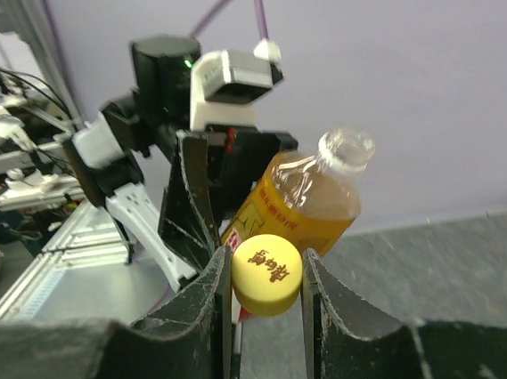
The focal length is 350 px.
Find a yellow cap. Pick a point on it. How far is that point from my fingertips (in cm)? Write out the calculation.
Where the fingertips would meet: at (268, 256), depth ≈ 14.9 cm
Yellow cap: at (266, 262), depth ≈ 13.5 cm
Ahead = object depth - fingertip depth = 13.5 - 14.9 = -1.4 cm
Right of the fingertips ≈ -0.1 cm
Down from the fingertips ≈ 0.1 cm
Total distance = √(ahead² + right² + down²) = √((-1.4)² + (-0.1)² + 0.1²) = 1.4 cm
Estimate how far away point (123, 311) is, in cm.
72.3
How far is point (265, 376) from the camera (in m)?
0.55
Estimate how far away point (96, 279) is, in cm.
83.0
